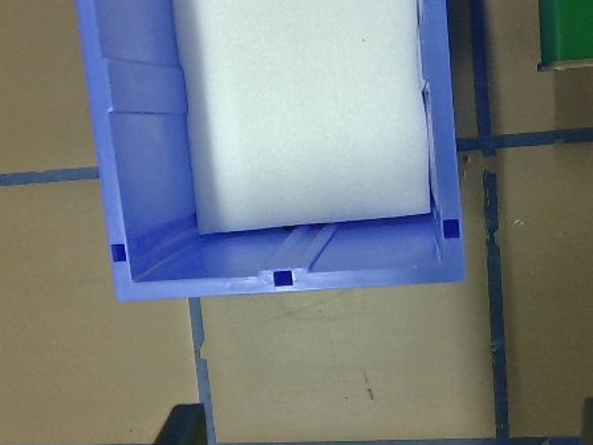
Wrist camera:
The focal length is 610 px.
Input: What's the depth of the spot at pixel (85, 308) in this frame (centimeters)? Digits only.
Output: 53.7
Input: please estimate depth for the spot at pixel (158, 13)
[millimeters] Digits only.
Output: 420
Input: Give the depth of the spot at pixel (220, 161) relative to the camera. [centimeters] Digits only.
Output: 45.2
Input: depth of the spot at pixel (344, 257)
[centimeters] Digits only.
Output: 36.7
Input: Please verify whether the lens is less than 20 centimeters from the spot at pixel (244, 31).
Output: No.
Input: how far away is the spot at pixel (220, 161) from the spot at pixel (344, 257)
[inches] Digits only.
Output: 5.4
